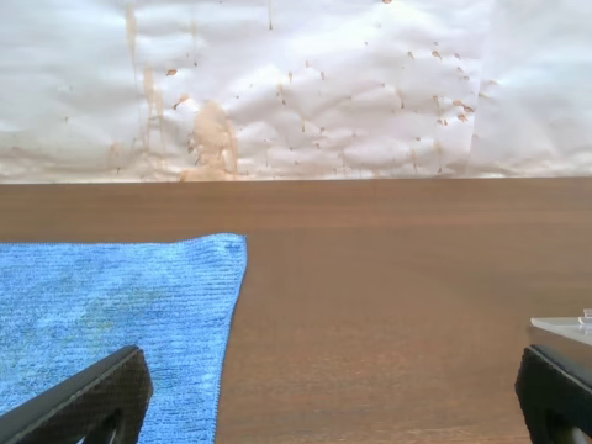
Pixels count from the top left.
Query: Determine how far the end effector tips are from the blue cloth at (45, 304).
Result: approx 37.2 cm
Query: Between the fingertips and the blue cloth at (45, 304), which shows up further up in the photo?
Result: the blue cloth at (45, 304)
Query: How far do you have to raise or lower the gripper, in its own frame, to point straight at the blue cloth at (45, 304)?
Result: 15.4 cm down
